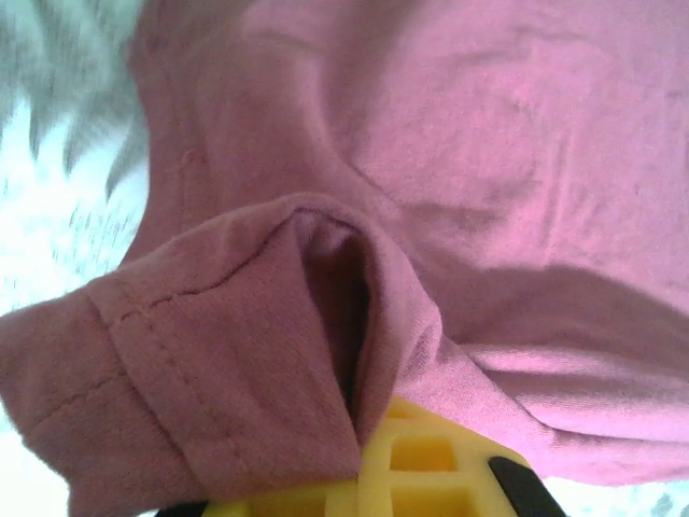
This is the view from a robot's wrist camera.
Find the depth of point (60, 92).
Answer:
It's 0.179 metres away.
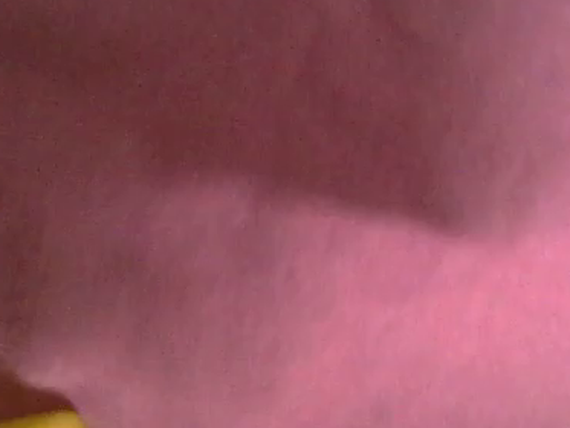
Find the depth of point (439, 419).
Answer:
It's 0.128 metres away.
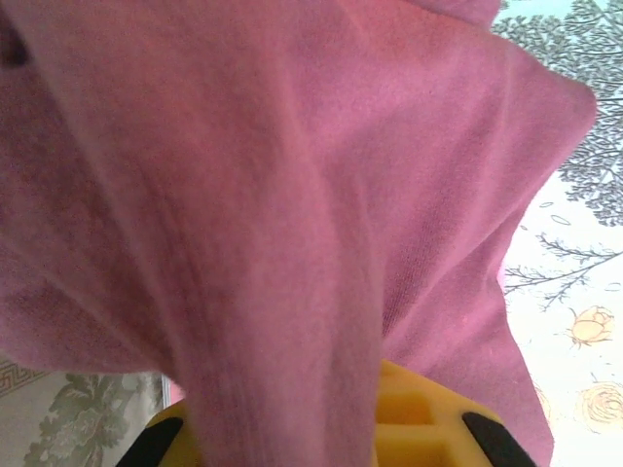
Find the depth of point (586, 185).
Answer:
It's 0.173 metres away.
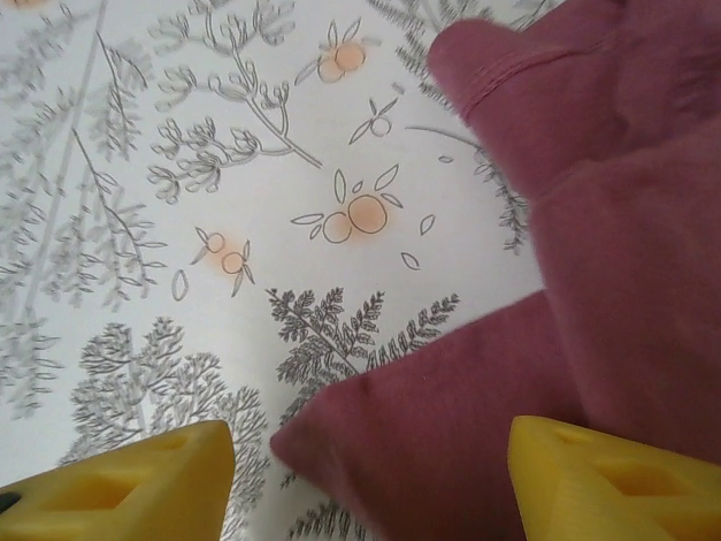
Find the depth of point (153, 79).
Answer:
It's 0.158 metres away.
